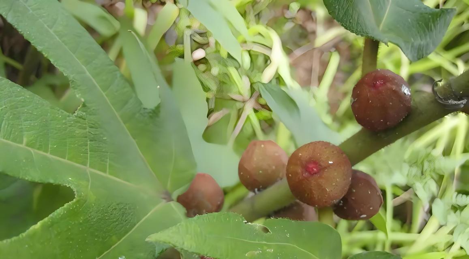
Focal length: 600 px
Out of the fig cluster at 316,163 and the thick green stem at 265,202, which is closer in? fig cluster
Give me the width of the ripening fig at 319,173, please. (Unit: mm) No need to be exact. 24
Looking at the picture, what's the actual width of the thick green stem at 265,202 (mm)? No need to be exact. 9
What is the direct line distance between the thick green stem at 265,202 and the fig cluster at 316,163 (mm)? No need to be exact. 46
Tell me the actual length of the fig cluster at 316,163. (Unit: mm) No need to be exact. 91
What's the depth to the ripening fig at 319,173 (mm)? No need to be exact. 216
